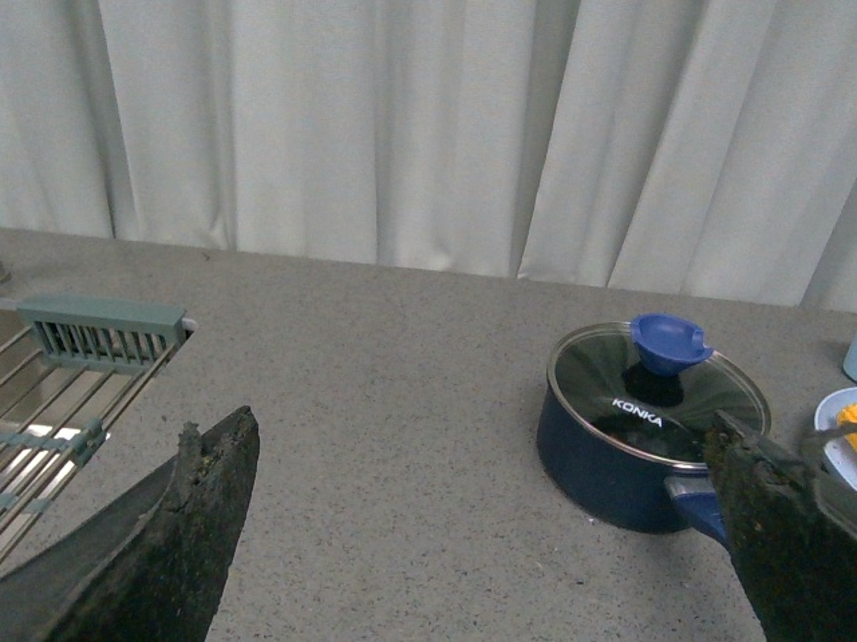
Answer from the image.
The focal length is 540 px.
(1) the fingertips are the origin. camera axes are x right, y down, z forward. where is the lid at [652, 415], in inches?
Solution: (6.0, 1.7, 11.1)
